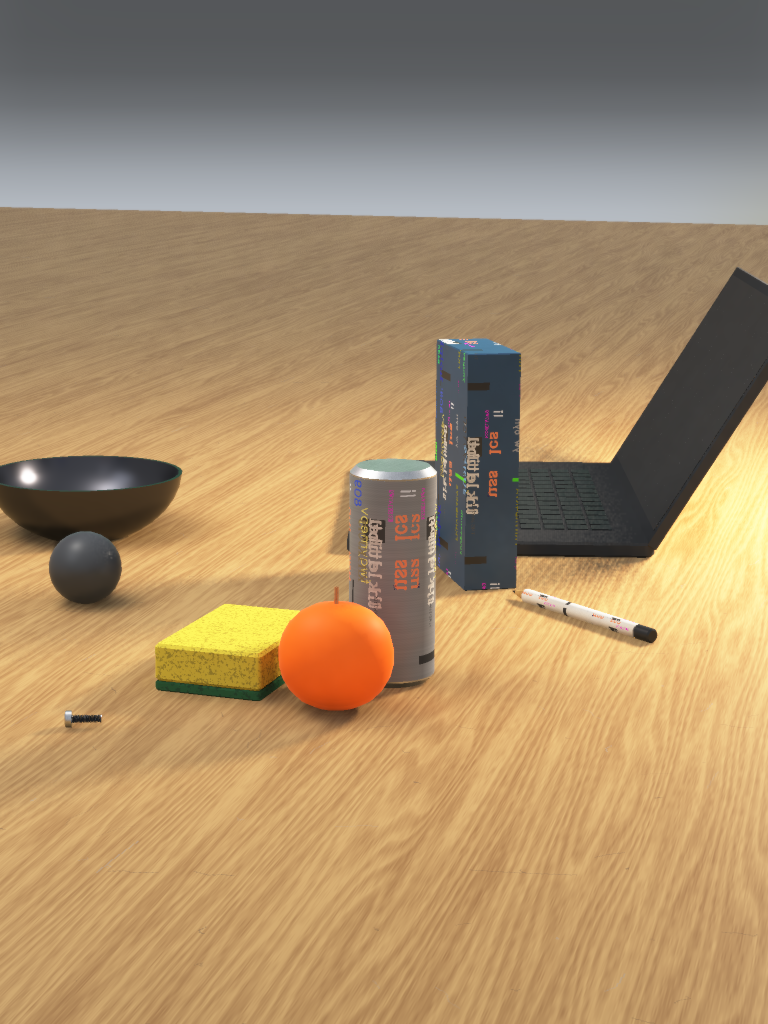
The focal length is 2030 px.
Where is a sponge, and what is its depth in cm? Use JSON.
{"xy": [225, 654], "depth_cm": 121.0}
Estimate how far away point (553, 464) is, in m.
1.923
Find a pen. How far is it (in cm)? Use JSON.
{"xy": [588, 615], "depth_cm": 138.9}
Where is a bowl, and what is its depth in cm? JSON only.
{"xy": [87, 507], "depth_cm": 158.3}
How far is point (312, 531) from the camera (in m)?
1.678
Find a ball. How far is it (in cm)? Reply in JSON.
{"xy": [85, 567], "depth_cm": 140.9}
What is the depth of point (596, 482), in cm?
183.6
